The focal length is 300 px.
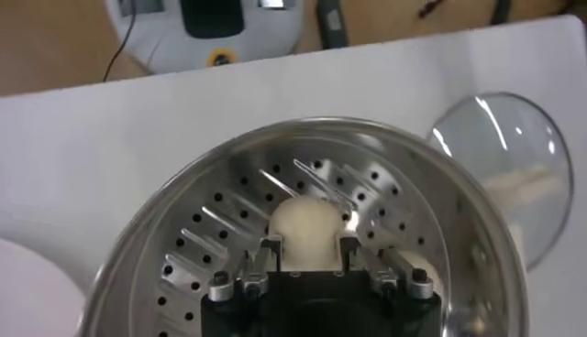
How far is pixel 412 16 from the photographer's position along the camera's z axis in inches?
48.70

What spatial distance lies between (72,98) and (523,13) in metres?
1.73

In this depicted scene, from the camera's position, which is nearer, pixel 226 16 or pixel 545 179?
pixel 545 179

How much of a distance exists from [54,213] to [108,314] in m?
0.23

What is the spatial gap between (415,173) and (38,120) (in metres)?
0.41

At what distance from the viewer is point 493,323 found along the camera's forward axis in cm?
23.4

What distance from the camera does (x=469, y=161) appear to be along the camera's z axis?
46.1 centimetres

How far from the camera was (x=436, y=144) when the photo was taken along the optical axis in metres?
0.45

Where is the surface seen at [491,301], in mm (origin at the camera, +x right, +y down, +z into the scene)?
(156, 102, 239)

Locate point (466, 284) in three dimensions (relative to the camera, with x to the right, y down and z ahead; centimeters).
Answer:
(15.1, 9.8, 26.5)

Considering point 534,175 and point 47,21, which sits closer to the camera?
point 534,175

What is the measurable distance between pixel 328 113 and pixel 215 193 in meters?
0.23

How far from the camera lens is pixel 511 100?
1.570 ft

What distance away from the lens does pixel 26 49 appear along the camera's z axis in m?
0.98

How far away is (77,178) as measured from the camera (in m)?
0.35

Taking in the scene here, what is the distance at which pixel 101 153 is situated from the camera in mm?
355

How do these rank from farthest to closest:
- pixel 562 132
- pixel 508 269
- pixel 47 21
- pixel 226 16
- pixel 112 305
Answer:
pixel 47 21, pixel 226 16, pixel 562 132, pixel 508 269, pixel 112 305

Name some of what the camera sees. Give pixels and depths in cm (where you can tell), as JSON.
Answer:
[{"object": "steamer", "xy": [211, 220], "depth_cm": 23.8}, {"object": "glass lid", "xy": [514, 168]}, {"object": "steamed baozi", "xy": [307, 224]}]
